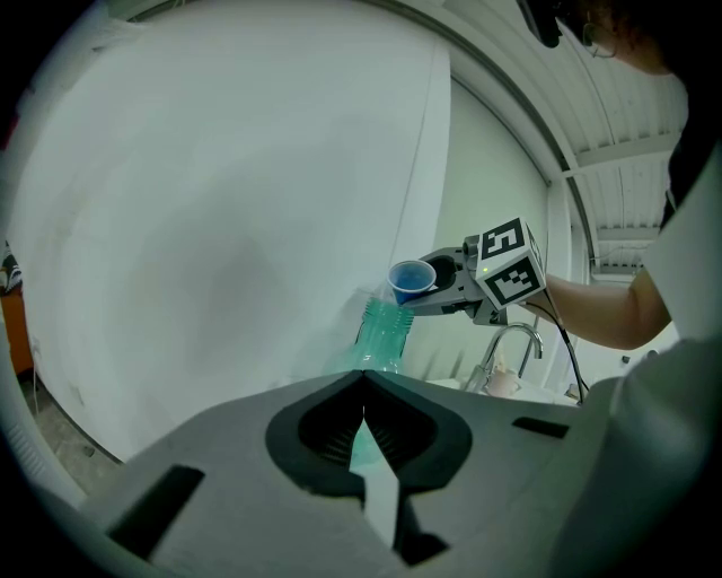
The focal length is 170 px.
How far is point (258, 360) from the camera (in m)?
0.275
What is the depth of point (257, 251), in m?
0.264
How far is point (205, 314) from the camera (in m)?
0.242
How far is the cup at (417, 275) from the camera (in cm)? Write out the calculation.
True span ≈ 7.3 cm
Edge pixels: (391, 287), (434, 268)
Span in pixels = √((434 − 391)² + (287 − 268)²) = 47 px
Depth = focal length × true span / span in pixels = 170 × 7.3 / 47 = 26.4 cm
